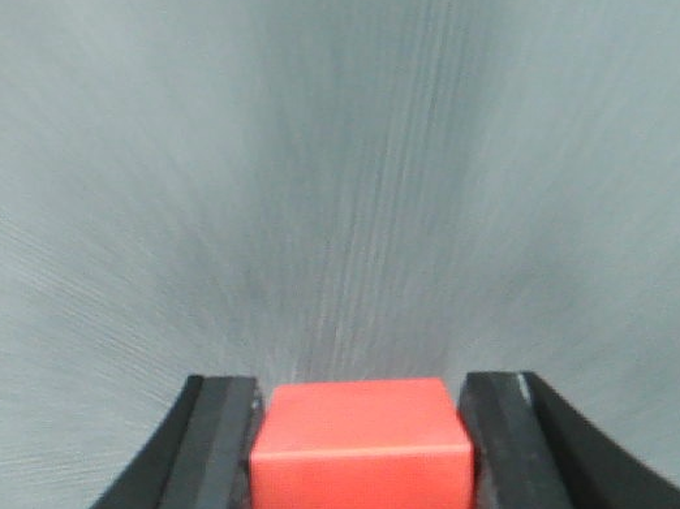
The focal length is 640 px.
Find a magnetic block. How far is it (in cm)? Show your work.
Pixel: (361, 465)
Endpoints: (252, 477), (472, 477)
Size in pixels = 472 - 252 = 220 px
Real size: about 3.2 cm
Distance = focal length * real size / size in pixels = 640 * 3.2 / 220 = 9.3 cm
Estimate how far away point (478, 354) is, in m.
0.163
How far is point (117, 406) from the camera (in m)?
0.167
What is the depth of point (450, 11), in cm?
16.0
